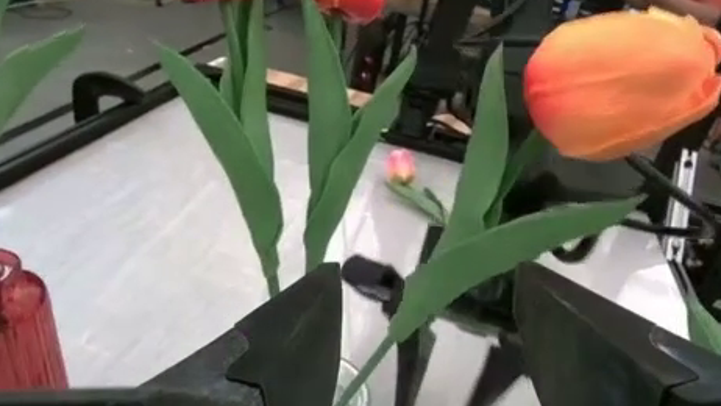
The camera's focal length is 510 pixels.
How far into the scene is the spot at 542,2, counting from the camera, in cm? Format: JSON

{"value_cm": 38.5}

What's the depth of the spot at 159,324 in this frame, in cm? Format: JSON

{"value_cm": 41.4}

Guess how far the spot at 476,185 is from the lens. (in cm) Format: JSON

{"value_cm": 14.8}

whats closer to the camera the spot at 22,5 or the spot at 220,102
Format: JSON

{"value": "spot at 220,102"}

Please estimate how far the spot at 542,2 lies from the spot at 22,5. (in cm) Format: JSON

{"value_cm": 413.2}

